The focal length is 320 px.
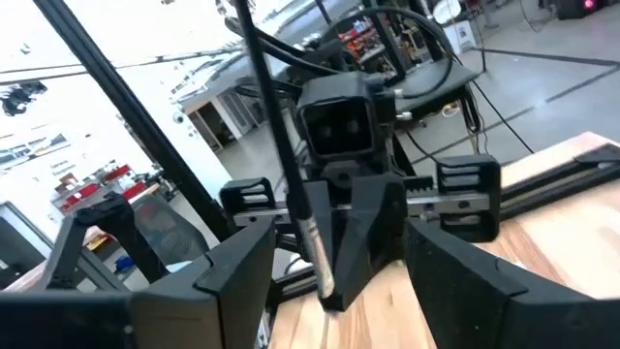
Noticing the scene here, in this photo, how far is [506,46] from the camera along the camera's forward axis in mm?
4237

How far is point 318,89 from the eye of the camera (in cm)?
20.6

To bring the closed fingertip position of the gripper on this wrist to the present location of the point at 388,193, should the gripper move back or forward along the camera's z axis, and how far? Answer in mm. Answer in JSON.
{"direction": "forward", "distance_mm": 74}

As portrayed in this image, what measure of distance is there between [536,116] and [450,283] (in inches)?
117.99

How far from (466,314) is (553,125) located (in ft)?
9.171

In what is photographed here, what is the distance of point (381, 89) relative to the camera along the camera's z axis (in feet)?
0.654

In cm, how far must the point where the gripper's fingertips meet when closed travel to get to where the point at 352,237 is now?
5.9

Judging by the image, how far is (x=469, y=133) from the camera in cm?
145.3

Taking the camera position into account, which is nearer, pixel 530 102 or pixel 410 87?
pixel 410 87

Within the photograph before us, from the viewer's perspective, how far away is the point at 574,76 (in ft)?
8.660

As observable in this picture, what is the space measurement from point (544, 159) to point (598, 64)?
2873mm

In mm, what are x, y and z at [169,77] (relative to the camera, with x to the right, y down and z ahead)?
(-2018, -1411, 4469)

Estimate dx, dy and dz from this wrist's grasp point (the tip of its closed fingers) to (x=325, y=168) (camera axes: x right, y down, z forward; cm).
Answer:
(0.0, -2.4, 10.8)

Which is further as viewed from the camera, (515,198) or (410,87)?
(410,87)

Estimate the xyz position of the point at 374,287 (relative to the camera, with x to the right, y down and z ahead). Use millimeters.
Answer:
(128, 222, 624)

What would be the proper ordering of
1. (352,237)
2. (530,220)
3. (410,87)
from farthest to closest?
1. (410,87)
2. (530,220)
3. (352,237)

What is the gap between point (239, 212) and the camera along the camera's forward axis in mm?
237

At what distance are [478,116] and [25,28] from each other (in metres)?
4.206

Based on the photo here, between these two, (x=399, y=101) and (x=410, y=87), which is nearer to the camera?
(x=399, y=101)

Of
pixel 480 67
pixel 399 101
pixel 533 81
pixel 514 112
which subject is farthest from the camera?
pixel 480 67

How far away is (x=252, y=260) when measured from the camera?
0.079m

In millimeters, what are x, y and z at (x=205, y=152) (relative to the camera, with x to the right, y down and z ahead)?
(-1436, -317, 4321)

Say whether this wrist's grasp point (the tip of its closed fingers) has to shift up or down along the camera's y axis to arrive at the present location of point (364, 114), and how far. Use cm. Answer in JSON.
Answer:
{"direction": "up", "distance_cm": 5.7}

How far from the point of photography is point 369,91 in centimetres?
19.9

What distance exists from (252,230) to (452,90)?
1039 millimetres

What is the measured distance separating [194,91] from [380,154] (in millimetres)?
5049

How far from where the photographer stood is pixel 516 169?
2.241 ft
